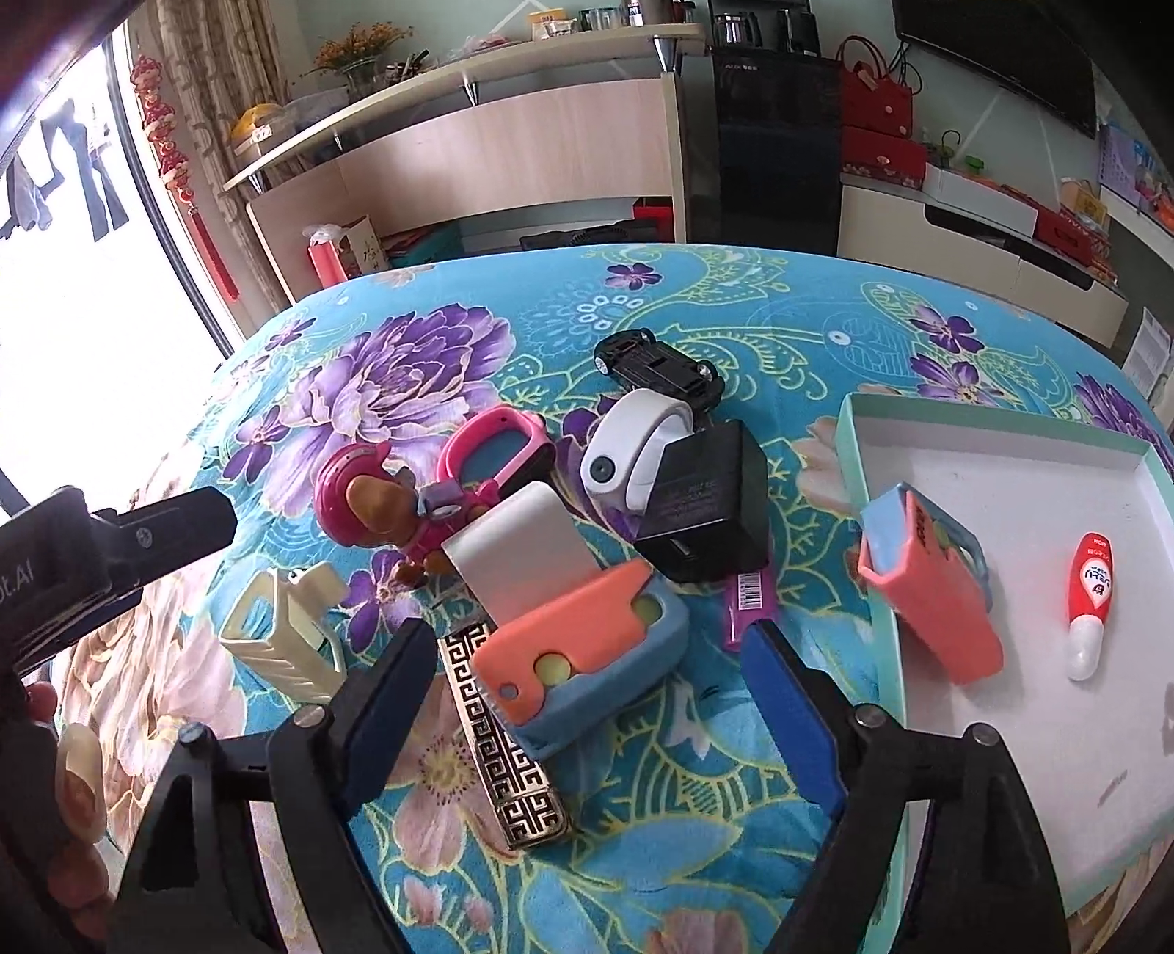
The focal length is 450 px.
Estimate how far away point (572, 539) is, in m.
0.149
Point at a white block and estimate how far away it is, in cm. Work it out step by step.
Position in the image: (518, 551)
Endpoints: (471, 589), (574, 522)
Size in the image = √((574 - 471)² + (589 - 522)²) = 123 px
Real size ≈ 4.0 cm
Distance from the camera = focal length · real size / size in the image = 450 · 4.0 / 123 = 14.6 cm
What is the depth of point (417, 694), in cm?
9.2
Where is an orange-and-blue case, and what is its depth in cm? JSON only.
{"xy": [580, 654], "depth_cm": 12.6}
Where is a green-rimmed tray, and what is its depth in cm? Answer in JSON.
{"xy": [874, 412], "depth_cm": 17.3}
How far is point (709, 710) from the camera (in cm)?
13.2
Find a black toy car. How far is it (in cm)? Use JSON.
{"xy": [657, 368], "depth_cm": 20.9}
